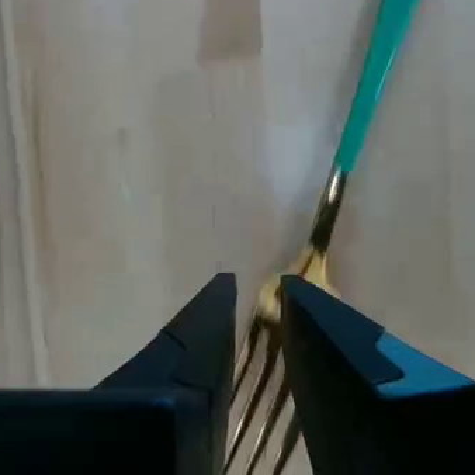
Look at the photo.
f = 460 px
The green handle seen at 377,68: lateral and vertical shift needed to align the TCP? Jog 2.8 centimetres to the right and 5.2 centimetres up.
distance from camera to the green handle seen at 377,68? I'd say 11.6 centimetres.
